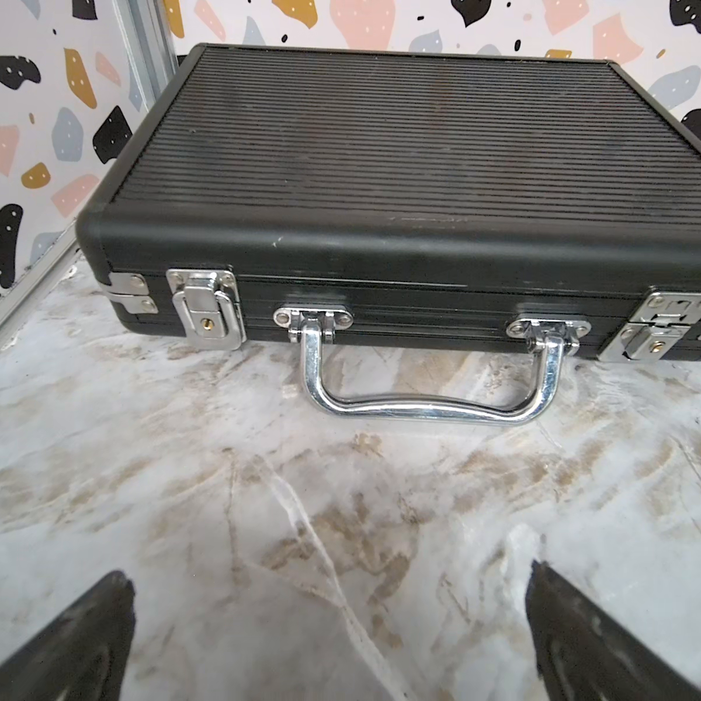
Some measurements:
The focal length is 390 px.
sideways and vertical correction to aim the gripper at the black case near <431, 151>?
Right by 0.050 m and up by 0.088 m
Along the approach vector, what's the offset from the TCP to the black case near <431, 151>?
Approx. 0.153 m
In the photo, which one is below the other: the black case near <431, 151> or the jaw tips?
The jaw tips
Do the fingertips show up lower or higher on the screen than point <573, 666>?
Higher
